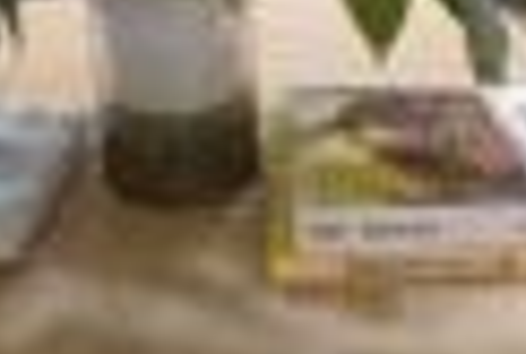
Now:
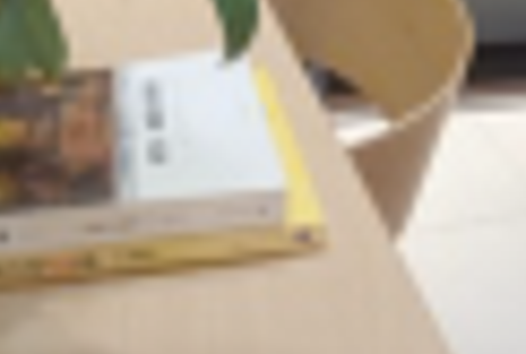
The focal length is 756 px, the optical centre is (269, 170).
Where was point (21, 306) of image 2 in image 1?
[445, 302]
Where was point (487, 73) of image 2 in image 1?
out of view
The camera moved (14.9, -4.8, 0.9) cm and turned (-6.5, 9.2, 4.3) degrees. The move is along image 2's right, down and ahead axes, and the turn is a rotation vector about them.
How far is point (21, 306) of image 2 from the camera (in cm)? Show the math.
Same point in image 1: (445, 302)
Lens distortion: too large to triangulate
Depth ≈ 35.0 cm
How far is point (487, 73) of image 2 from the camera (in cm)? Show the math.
Same point in image 1: out of view, so can't triangulate
Depth ≈ 211.1 cm
